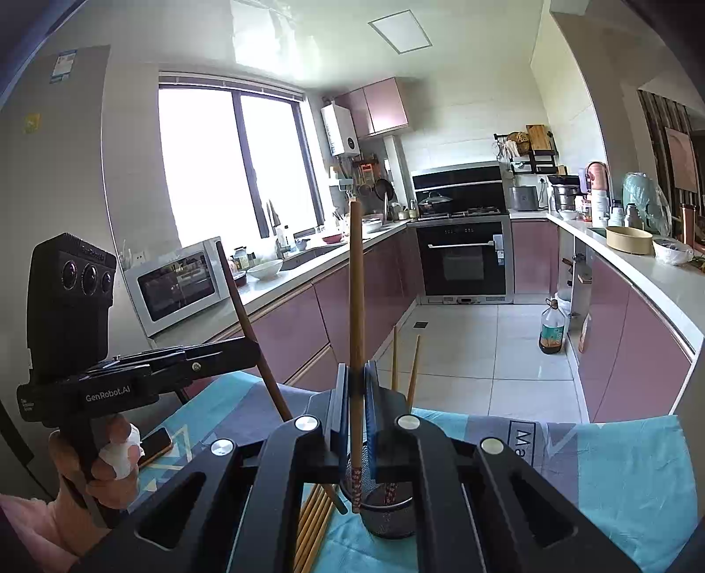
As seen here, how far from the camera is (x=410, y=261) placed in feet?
7.698

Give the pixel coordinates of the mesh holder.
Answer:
(388, 514)

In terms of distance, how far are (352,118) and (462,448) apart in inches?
114.48

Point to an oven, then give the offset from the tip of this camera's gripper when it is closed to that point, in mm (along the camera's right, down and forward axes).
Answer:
(465, 260), offset (931, -408, 1998)

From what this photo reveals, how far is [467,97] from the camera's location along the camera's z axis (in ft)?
6.142

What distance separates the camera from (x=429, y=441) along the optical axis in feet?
0.223

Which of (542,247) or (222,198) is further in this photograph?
(542,247)

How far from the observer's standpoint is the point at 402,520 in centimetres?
19.2

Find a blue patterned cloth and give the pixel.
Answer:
[617, 476]

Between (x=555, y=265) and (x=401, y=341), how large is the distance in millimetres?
1383

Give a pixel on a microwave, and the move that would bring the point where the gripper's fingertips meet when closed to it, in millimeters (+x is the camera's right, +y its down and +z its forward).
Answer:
(181, 282), offset (-611, -114, 681)

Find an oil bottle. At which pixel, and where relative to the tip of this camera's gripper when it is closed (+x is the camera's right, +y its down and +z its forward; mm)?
(553,329), offset (1189, 108, 1169)

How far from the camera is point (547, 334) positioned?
52.67 inches

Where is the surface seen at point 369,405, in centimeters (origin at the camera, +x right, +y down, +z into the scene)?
(0.5, 3.5, 8.9)

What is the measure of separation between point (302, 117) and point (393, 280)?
1.699 meters

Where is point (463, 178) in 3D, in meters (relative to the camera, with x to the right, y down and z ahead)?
(1.017, -1.180, 2.184)

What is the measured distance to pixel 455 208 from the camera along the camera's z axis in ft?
7.376

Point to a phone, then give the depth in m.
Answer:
(154, 445), 0.362 m

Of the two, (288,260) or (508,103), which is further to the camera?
(508,103)

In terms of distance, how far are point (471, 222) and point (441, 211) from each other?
0.340 metres

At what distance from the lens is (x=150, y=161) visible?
0.901m

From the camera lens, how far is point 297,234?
213.9 cm

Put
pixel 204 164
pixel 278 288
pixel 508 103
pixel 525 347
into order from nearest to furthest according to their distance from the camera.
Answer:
1. pixel 278 288
2. pixel 204 164
3. pixel 525 347
4. pixel 508 103
